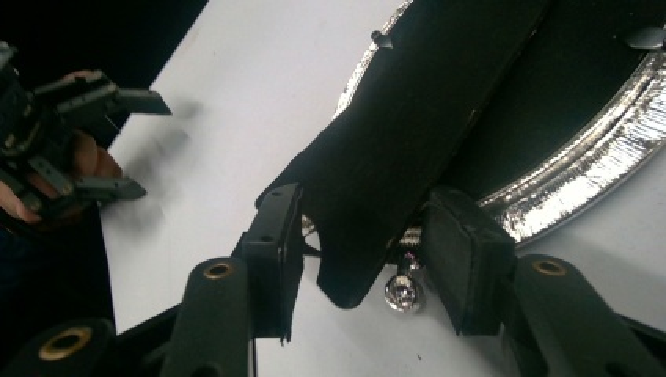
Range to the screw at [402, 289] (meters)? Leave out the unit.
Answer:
0.104
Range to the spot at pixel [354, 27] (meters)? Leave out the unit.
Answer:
0.206
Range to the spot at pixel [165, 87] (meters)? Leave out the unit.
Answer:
0.406
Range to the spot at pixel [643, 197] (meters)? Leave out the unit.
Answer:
0.088
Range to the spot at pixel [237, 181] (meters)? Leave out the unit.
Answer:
0.215
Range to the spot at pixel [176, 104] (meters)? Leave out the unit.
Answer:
0.354
